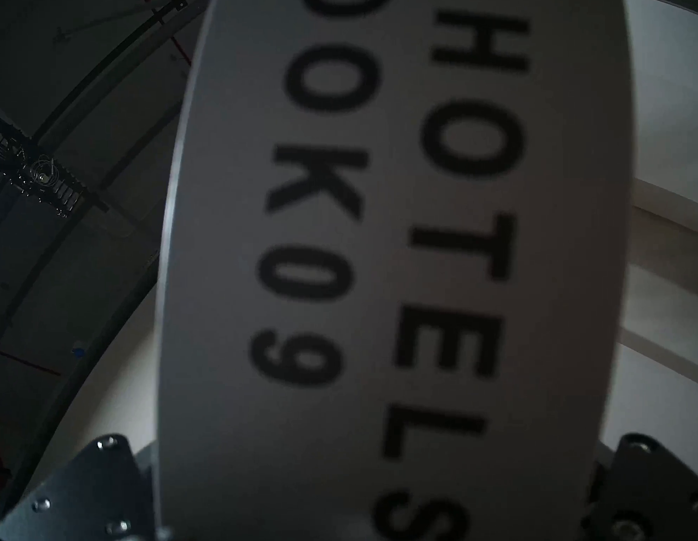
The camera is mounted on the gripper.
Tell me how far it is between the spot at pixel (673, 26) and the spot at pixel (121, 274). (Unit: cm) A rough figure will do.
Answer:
About 560 cm
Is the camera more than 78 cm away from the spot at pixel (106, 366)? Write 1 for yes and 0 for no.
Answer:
1
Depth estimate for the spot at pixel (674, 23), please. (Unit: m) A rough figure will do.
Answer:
About 1.96 m
